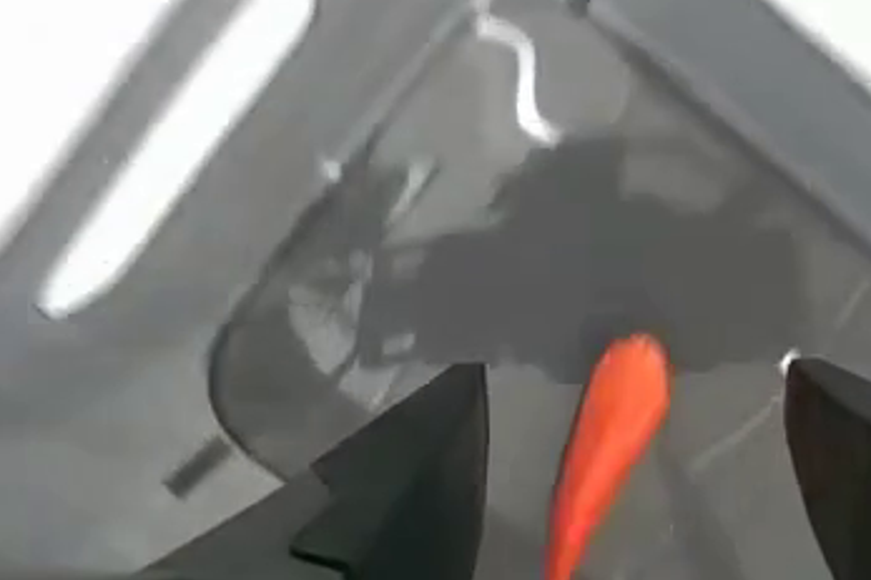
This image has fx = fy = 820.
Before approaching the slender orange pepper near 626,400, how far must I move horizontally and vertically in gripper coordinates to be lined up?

0.4 cm to the right / 2.8 cm down.

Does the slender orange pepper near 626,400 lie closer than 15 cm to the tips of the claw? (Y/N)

Y.

